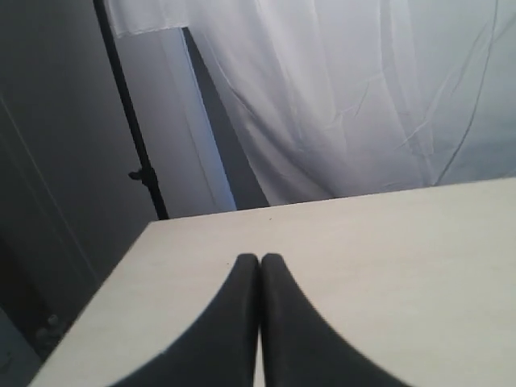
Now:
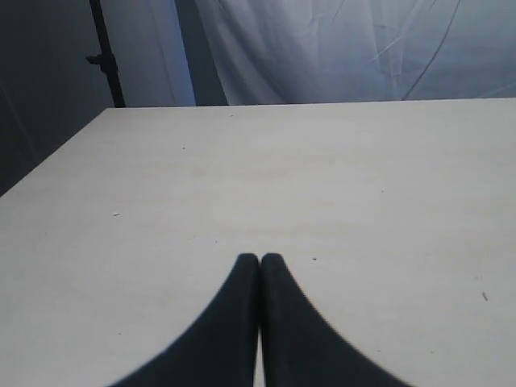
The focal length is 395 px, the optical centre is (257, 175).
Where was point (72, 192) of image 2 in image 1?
[123, 325]
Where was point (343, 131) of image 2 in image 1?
[384, 229]
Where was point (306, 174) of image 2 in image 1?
[354, 286]
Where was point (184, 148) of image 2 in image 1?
[227, 263]
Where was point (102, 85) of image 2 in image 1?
[144, 187]
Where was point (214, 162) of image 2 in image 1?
hidden
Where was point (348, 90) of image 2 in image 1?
[382, 174]
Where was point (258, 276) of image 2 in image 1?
on the gripper
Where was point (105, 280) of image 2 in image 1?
out of view
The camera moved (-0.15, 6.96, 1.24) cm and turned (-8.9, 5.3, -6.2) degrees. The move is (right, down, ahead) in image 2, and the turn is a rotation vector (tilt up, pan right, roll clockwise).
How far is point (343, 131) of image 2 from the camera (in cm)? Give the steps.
In image 1: (384, 229)
Lens distortion: small
With the camera's turn undone = (384, 229) rotated by (8.9, -5.3, 6.2) degrees = (341, 178)
Parallax in y = 178 - 131 = 47 px
Pixels from centre = 178 - 175 = 3 px
Depth = (focal length * move down - pixels from centre * move ahead) / parallax = (395 * 6.96 - 3 * 1.24) / 47 = (2749.2 - 3.72) / 47 = 2745.48 / 47 = 58.4 cm
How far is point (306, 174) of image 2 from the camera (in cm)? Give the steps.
In image 1: (354, 286)
Lens distortion: small
With the camera's turn undone = (354, 286) rotated by (8.9, -5.3, 6.2) degrees = (305, 228)
Parallax in y = 228 - 174 = 54 px
Pixels from centre = 228 - 175 = 53 px
Depth = (focal length * move down - pixels from centre * move ahead) / parallax = (395 * 6.96 - 53 * 1.24) / 54 = (2749.2 - 65.72) / 54 = 2683.48 / 54 = 49.7 cm
